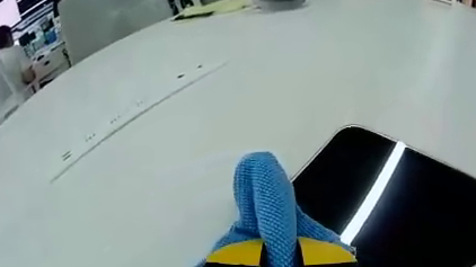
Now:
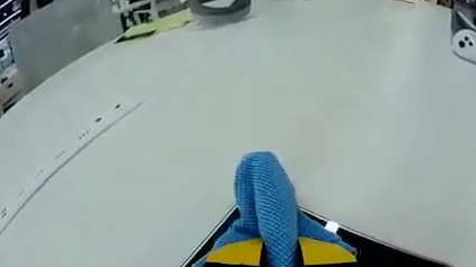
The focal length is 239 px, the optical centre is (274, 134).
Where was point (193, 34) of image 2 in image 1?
[251, 17]
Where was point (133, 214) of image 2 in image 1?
[237, 143]
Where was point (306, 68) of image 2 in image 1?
[365, 49]
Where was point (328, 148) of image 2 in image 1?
[393, 104]
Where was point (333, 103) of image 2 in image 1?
[391, 75]
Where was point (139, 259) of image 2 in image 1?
hidden
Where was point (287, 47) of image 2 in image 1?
[345, 33]
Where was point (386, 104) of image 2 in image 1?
[432, 80]
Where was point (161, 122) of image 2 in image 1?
[249, 79]
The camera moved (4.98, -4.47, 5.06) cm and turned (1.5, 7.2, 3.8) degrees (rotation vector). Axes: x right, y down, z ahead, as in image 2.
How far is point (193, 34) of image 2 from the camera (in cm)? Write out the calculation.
In image 1: (251, 17)
Lens distortion: too large to triangulate
Estimated depth ≈ 50.8 cm
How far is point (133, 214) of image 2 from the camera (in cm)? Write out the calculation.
In image 1: (237, 143)
Lens distortion: too large to triangulate
Estimated depth ≈ 15.1 cm
